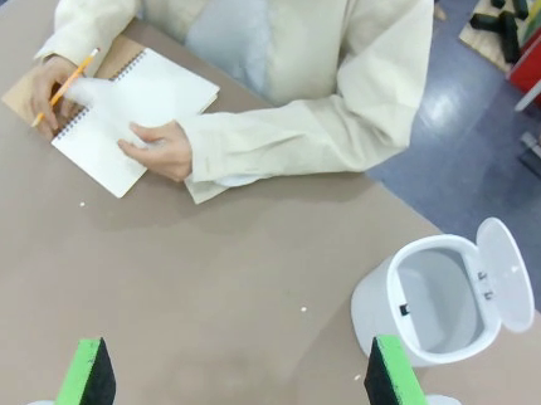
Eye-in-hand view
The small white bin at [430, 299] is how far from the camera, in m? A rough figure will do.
0.55 metres.
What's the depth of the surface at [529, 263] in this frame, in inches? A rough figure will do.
63 inches.
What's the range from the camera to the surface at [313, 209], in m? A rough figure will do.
0.61 metres.
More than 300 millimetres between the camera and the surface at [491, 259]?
Yes.
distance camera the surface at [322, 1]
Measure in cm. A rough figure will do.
54 centimetres.
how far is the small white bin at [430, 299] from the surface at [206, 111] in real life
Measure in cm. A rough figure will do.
40 centimetres.
